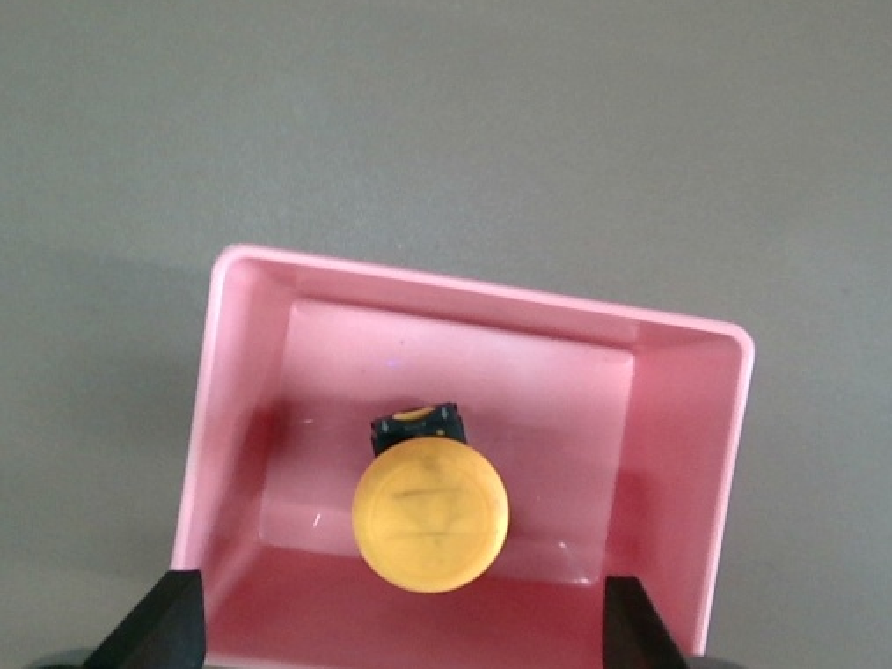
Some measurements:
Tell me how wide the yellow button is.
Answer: roughly 38 mm
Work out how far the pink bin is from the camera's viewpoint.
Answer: roughly 203 mm
